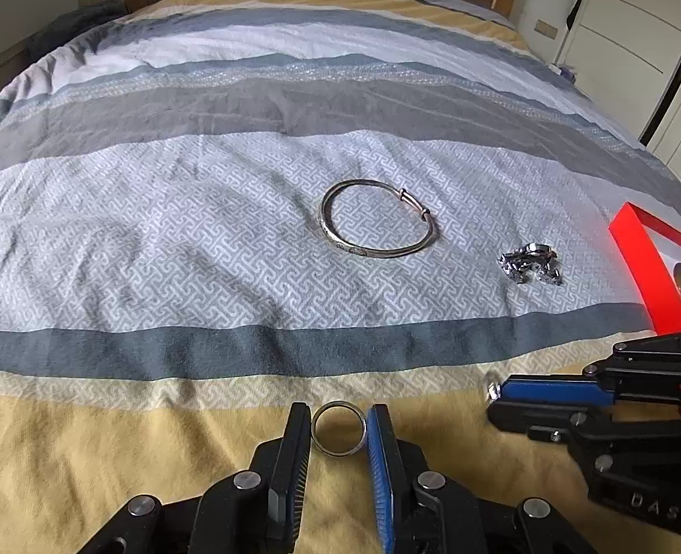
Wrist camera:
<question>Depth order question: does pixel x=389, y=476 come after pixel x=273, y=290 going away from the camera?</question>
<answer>No</answer>
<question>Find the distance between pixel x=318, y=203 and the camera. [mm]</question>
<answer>It's roughly 208 mm from the lens.</answer>
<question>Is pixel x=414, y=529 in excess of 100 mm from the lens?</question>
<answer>No</answer>
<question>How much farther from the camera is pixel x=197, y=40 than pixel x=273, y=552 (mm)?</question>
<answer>Roughly 431 mm.</answer>
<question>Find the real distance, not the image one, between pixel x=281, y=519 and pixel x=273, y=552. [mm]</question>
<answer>They're about 8 mm apart.</answer>
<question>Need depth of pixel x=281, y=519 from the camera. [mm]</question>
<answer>Approximately 63 mm.</answer>
